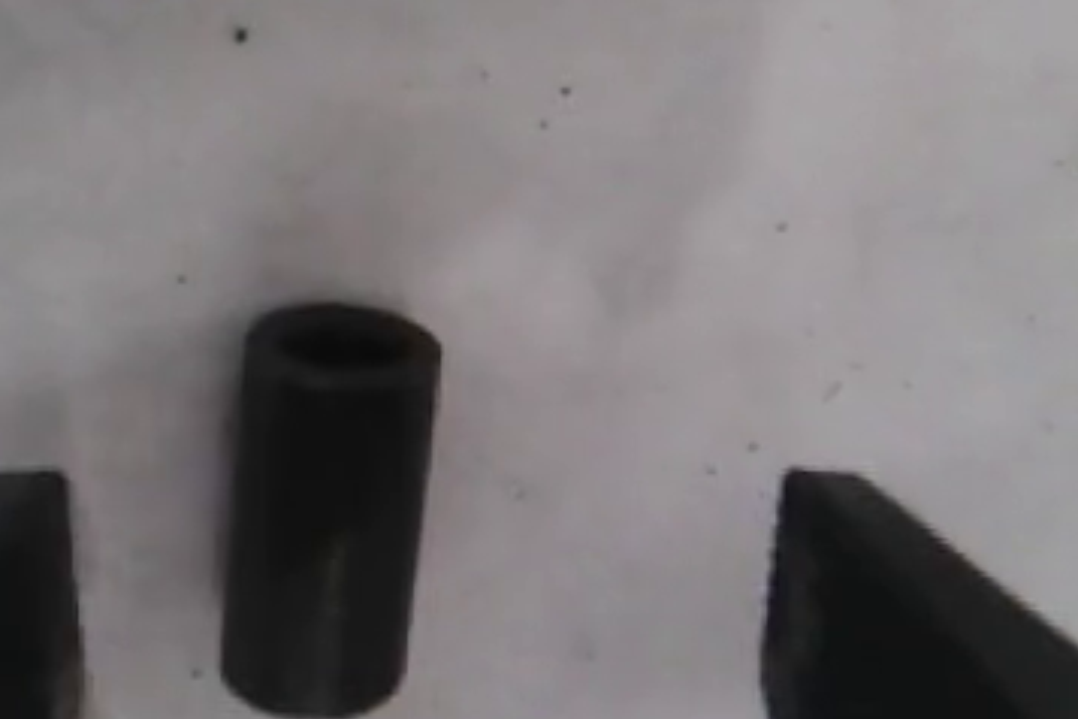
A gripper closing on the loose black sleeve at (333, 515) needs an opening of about 2 centimeters.
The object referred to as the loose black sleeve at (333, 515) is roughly 4 centimeters long.
